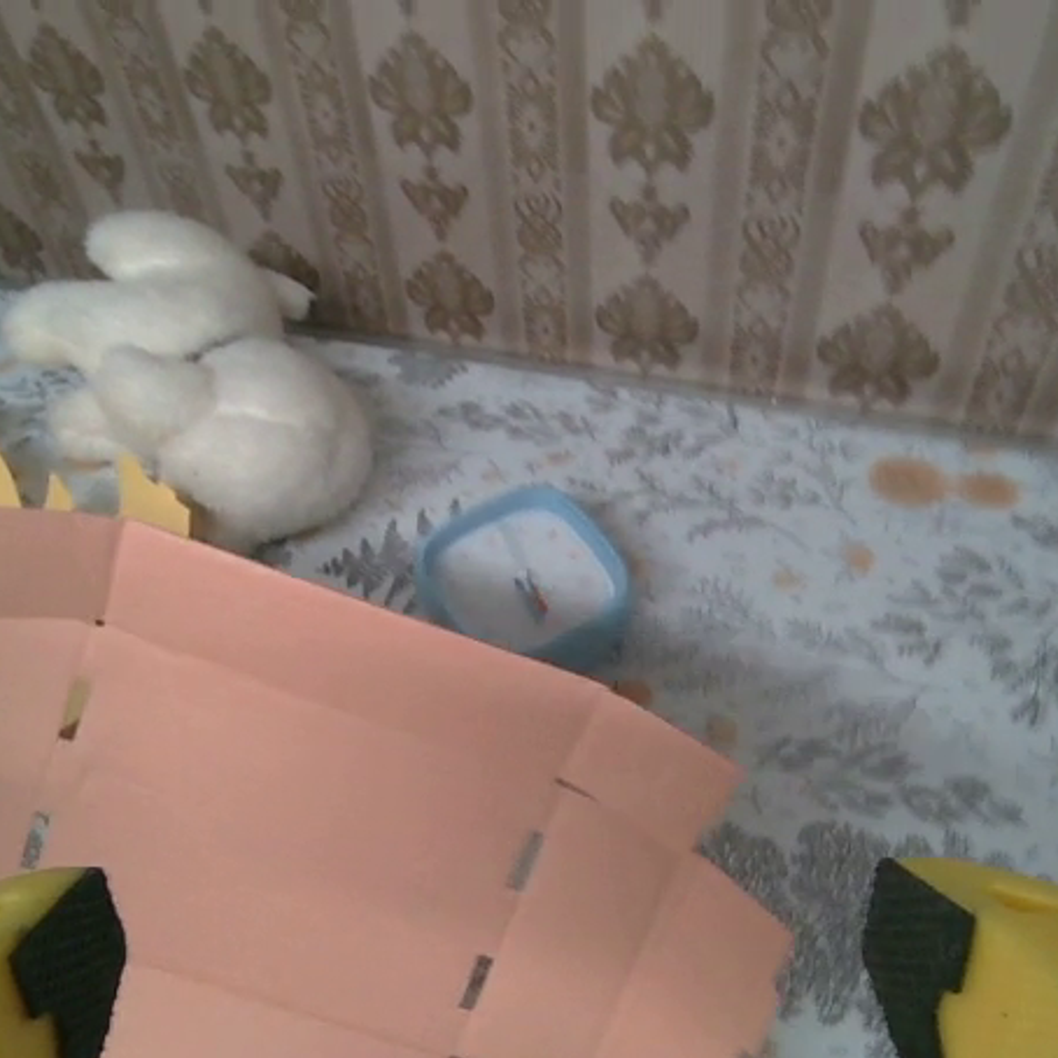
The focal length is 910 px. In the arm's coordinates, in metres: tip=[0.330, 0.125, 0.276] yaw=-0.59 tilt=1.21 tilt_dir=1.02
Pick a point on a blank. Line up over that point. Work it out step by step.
Blank: at (318, 842)
Where the gripper would land: below the picture
Error right in the picture ≈ -0.070 m
Error up in the picture ≈ 0.092 m
Picture right, in the arm's axes = (cos(yaw), sin(yaw)) = (cos(-0.59), sin(-0.59)) = (0.831, -0.556)
Picture up, in the arm's axes = (-sin(yaw), cos(yaw)) = (0.556, 0.831)
Move = error right * picture right + error up * picture up = -0.070 * (0.831, -0.556) + 0.092 * (0.556, 0.831) = (-0.007, 0.115) m
New position = tip + move = (0.330, 0.125) + (-0.007, 0.115) = (0.323, 0.240) m
Length of the move = sqrt((-0.007)^2 + 0.115^2) = 0.115 m
Lined up before moving (within 0.02 m)? 0.115 >= 0.02, so no
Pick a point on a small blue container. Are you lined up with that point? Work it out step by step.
Small blue container: at (525, 572)
Where the gripper would land: below the picture
Error right in the picture ≈ -0.006 m
Error up in the picture ≈ 0.264 m
Picture right, in the arm's axes = (cos(yaw), sin(yaw)) = (cos(-0.59), sin(-0.59)) = (0.831, -0.556)
Picture up, in the arm's axes = (-sin(yaw), cos(yaw)) = (0.556, 0.831)
Move = error right * picture right + error up * picture up = -0.006 * (0.831, -0.556) + 0.264 * (0.556, 0.831) = (0.142, 0.223) m
New position = tip + move = (0.330, 0.125) + (0.142, 0.223) = (0.472, 0.348) m
Length of the move = sqrt(0.142^2 + 0.223^2) = 0.264 m
Lined up (within 0.02 m)? 0.264 >= 0.02, so no
